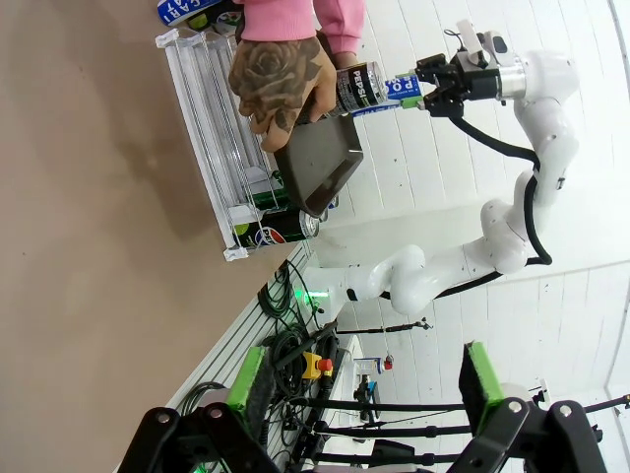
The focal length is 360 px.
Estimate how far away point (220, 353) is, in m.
0.745
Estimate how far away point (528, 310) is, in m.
2.018
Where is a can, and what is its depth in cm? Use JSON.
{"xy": [287, 226], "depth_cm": 53.0}
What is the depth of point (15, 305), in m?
0.243
